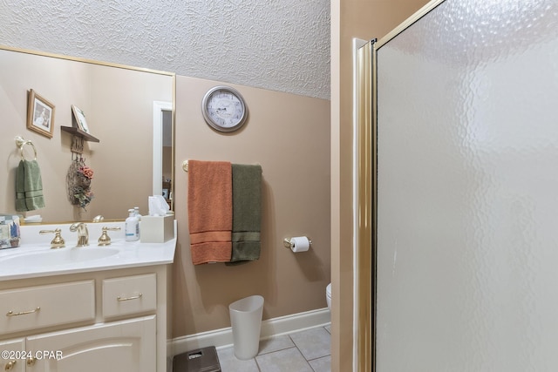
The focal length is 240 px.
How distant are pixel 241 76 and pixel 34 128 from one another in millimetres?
1157

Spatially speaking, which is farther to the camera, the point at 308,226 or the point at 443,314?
the point at 308,226

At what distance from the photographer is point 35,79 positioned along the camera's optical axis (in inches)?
49.8

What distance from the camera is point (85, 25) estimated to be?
1252mm

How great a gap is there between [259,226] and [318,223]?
515mm

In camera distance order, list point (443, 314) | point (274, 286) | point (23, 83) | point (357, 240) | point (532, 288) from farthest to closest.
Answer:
point (274, 286) → point (23, 83) → point (357, 240) → point (443, 314) → point (532, 288)

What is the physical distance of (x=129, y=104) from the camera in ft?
4.71

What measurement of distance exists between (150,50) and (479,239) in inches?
69.1

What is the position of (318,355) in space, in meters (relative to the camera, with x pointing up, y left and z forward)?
(-1.09, -0.25, 1.57)

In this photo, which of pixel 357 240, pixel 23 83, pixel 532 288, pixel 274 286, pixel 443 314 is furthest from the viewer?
pixel 274 286

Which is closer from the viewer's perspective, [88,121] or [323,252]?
[88,121]

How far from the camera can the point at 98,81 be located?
1378 millimetres

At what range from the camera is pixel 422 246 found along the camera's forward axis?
0.81 m

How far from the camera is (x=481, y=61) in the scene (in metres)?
0.66

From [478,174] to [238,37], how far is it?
138 centimetres

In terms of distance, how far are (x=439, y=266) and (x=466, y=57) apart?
62 cm

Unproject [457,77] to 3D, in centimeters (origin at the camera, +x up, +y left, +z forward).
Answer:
(32, -52, 71)

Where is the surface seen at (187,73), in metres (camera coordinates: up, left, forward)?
(0.71, 0.57, 1.54)

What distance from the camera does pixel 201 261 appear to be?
1502 mm

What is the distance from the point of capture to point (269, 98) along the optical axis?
1749 millimetres

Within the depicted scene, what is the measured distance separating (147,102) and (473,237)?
5.50 ft

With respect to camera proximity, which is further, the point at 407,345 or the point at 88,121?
the point at 88,121

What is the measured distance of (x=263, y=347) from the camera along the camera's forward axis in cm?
164
